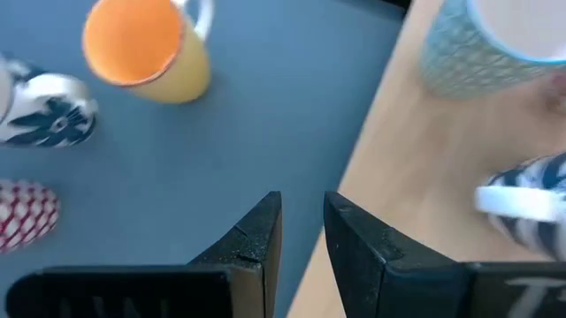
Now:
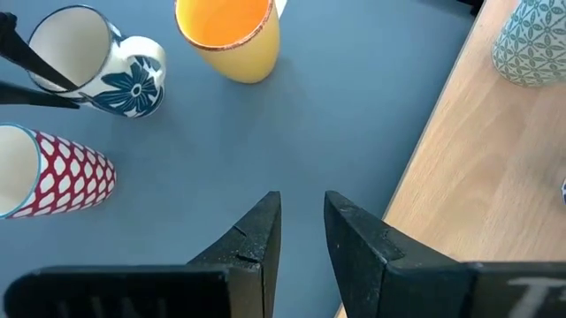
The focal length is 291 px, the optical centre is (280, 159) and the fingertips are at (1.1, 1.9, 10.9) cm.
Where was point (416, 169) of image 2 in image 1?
[351, 179]
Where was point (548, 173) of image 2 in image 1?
[469, 184]
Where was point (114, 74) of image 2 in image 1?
[23, 117]
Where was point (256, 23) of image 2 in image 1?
[169, 56]
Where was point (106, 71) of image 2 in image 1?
[12, 117]
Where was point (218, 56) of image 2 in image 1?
[137, 90]
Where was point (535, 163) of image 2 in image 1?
[459, 176]
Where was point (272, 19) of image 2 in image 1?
[190, 46]
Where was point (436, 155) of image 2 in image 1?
[368, 166]
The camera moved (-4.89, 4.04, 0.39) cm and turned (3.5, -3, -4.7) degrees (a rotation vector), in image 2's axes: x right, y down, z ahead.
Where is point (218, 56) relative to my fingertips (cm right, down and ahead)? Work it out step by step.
Same point in image 1: (137, 90)
Lens distortion: small
With the camera's turn undone = (137, 90) rotated by (-3.5, 3, 4.7) degrees = (162, 99)
Disparity in x = 162 - 218 = -56 px
Pixels from centre = 162 - 280 = -118 px
Depth = (focal length * move right - pixels from centre * move ahead) / disparity = (291 * (-4.89) - (-118) * 0.39) / (-56) = (-1422.99 - (-46.02)) / (-56) = -1376.97 / (-56) = 24.6 cm
Right of the camera: about -5.3 cm
Down from the camera: about -8.8 cm
Offset = (right, down, depth) - fingertips = (-5.3, -8.8, 24.6) - (1.1, 1.9, 10.9) = (-6.4, -10.7, 13.7) cm
Between the fingers? no
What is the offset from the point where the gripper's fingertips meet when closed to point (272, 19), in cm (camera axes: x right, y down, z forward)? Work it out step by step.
Same point in image 1: (190, 46)
Lens distortion: small
With the camera's turn undone = (190, 46) rotated by (-3.5, 3, 4.7) degrees = (217, 61)
Disparity in x = 217 - 272 = -55 px
Pixels from centre = 217 - 280 = -63 px
Depth = (focal length * move right - pixels from centre * move ahead) / disparity = (291 * (-4.89) - (-63) * 0.39) / (-55) = (-1422.99 - (-24.57)) / (-55) = -1398.42 / (-55) = 25.4 cm
Right of the camera = (x - centre x) * depth / focal length = (272 - 280) * 25.4 / 291 = -0.7 cm
Down from the camera = (y - centre y) * depth / focal length = (19 - 159) * 25.4 / 291 = -12.2 cm
Offset = (right, down, depth) - fingertips = (-0.7, -12.2, 25.4) - (1.1, 1.9, 10.9) = (-1.8, -14.1, 14.5) cm
Between the fingers? no
